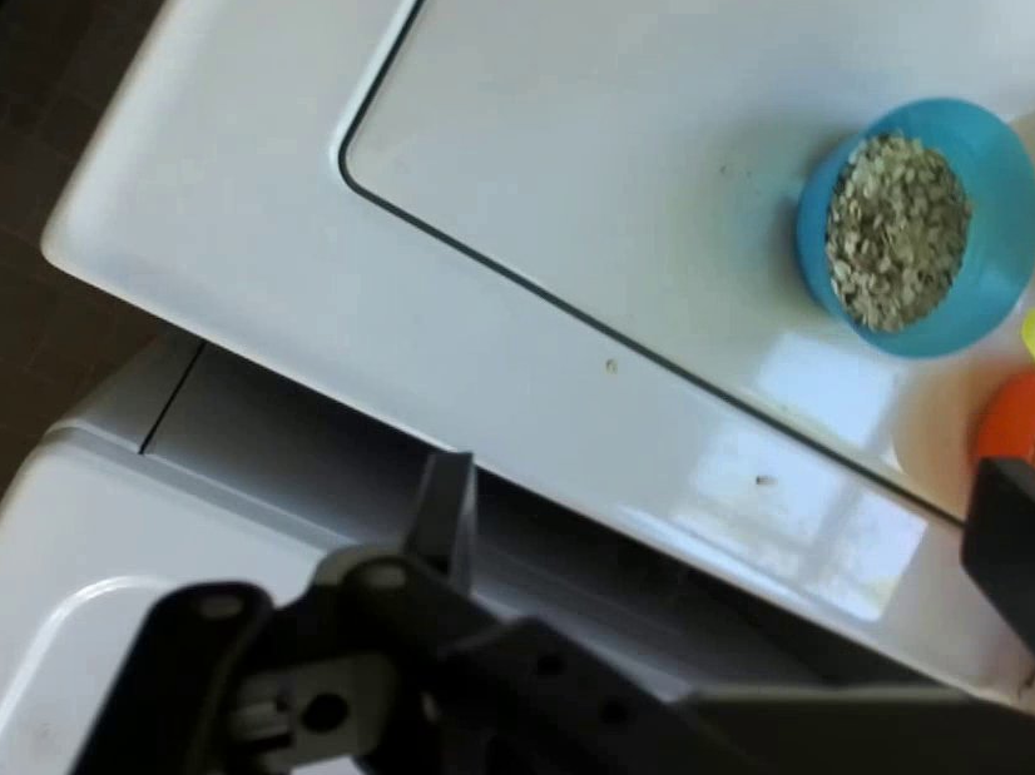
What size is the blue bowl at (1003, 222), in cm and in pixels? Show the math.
True size ≈ 12.6 cm
Edge pixels: (819, 304), (1030, 161)
Size in the image = √((1030 - 819)² + (304 - 161)²) = 255 px
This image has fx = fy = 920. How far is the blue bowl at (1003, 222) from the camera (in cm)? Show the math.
Depth = focal length × true size / size in the image = 920 × 12.6 / 255 = 45.5 cm
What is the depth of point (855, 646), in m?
0.537
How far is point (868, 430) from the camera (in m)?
0.485
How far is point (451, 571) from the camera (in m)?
0.128
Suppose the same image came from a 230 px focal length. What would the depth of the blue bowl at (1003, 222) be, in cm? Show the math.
Depth = focal length × true size / size in the image = 230 × 12.6 / 255 = 11.4 cm
